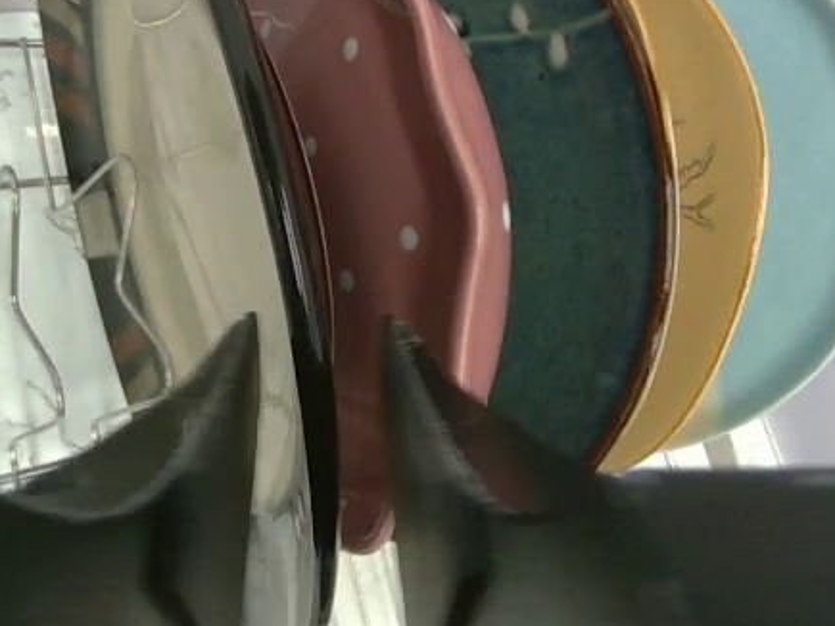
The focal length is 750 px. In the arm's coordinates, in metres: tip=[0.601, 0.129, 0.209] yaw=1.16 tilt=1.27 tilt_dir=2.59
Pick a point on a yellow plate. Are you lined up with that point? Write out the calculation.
Yellow plate: pixel (699, 60)
Going straight down, the gripper lands at: (140, 441)
Gap right in the picture ≈ 0.105 m
Gap up in the picture ≈ 0.083 m
Picture right, in the arm's axes = (cos(yaw), sin(yaw)) = (cos(1.16), sin(1.16)) = (0.399, 0.917)
Picture up, in the arm's axes = (-sin(yaw), cos(yaw)) = (-0.917, 0.399)
Move = gap right × picture right + gap up × picture up = 0.105 × (0.399, 0.917) + 0.083 × (-0.917, 0.399) = (-0.034, 0.129) m
Target = tip + move = (0.601, 0.129) + (-0.034, 0.129) = (0.567, 0.258) m
Distance to move = √((-0.034)² + 0.129²) = 0.133 m
Lined up (within 0.02 m)? 0.133 ≥ 0.02, so no
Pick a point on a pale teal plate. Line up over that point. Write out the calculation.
Pale teal plate: pixel (830, 219)
Going straight down, the gripper lands at: (140, 441)
Gap right in the picture ≈ 0.183 m
Gap up in the picture ≈ 0.057 m
Picture right, in the arm's axes = (cos(yaw), sin(yaw)) = (cos(1.16), sin(1.16)) = (0.399, 0.917)
Picture up, in the arm's axes = (-sin(yaw), cos(yaw)) = (-0.917, 0.399)
Move = gap right × picture right + gap up × picture up = 0.183 × (0.399, 0.917) + 0.057 × (-0.917, 0.399) = (0.021, 0.191) m
Target = tip + move = (0.601, 0.129) + (0.021, 0.191) = (0.622, 0.320) m
Distance to move = √(0.021² + 0.191²) = 0.192 m
Lined up before the move (within 0.02 m)? 0.192 ≥ 0.02, so no
